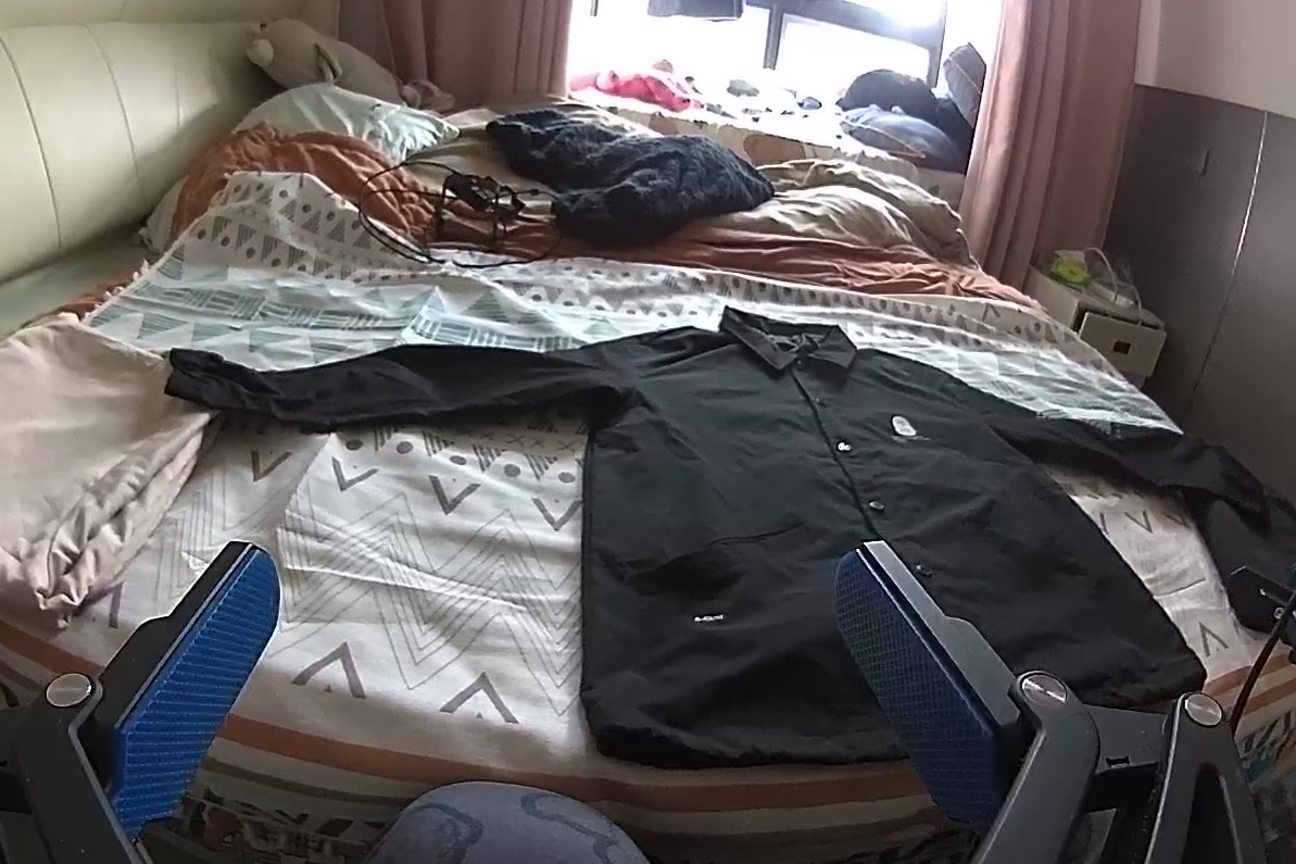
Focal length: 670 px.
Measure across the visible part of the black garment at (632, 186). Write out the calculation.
Actual span ≈ 50.4 cm
Opposite edges: (509, 164), (749, 208)
Span in pixels = sqrt((749 - 509)^2 + (208 - 164)^2) = 244 px
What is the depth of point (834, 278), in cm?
112.9
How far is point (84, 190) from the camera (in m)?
0.85
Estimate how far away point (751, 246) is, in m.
1.17
